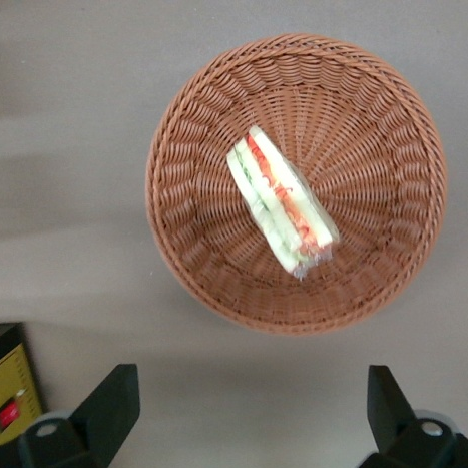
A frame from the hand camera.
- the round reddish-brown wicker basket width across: 0.29m
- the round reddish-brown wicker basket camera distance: 0.39m
